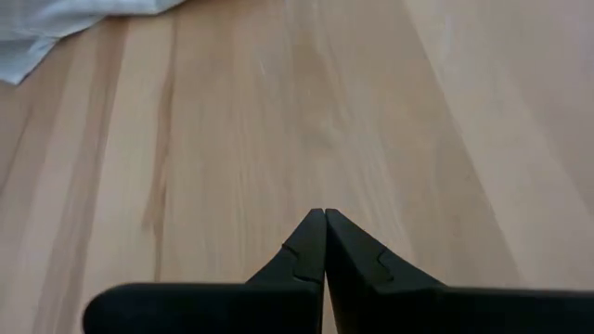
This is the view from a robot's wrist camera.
Exercise: find the lateral displacement from the fingertips to the towel at [64, 19].
[a] right: 21.3 cm [b] left: 21.3 cm
=> [b] left: 21.3 cm
how far do the fingers have to go forward to get to the towel at [64, 19]
[a] 18.9 cm [b] 89.0 cm [c] 192.9 cm [d] 41.0 cm
=> [a] 18.9 cm
